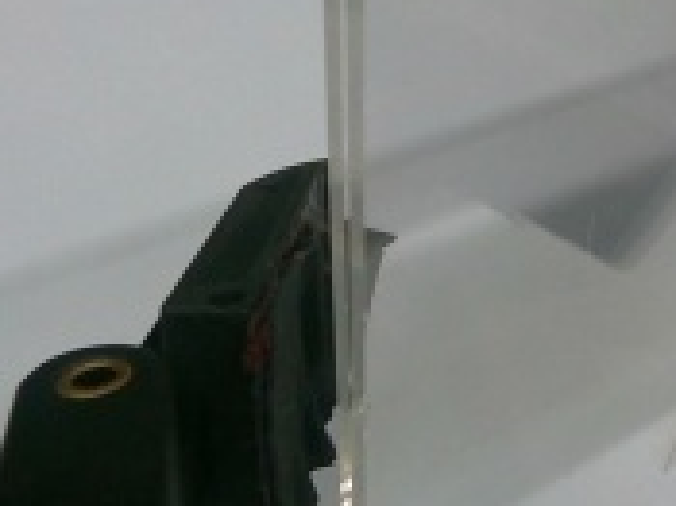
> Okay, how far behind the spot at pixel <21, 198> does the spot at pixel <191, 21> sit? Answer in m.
By about 0.061 m.
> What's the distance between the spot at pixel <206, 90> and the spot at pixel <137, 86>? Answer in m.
About 0.023 m.
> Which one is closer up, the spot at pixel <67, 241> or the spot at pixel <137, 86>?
The closer one is the spot at pixel <67, 241>.
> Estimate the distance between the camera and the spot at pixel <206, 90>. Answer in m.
Looks like 0.301 m.
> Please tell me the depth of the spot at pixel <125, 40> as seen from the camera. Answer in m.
Its depth is about 0.314 m.
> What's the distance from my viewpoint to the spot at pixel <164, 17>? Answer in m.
Somewhere near 0.325 m.
